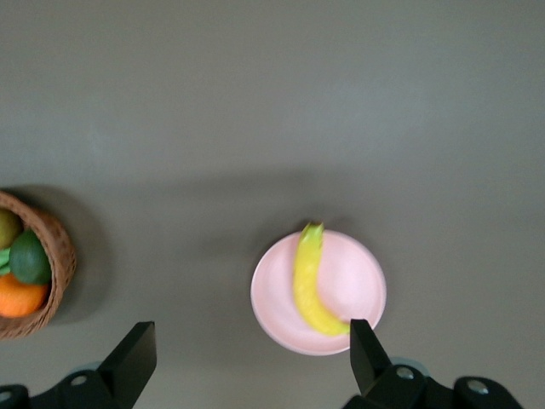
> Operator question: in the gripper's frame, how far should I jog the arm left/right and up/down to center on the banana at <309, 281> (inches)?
right by 2.6 in, down by 3.5 in
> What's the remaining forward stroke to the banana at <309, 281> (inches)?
roughly 12.2 in
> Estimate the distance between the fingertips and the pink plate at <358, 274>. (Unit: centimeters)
roughly 36.5 cm
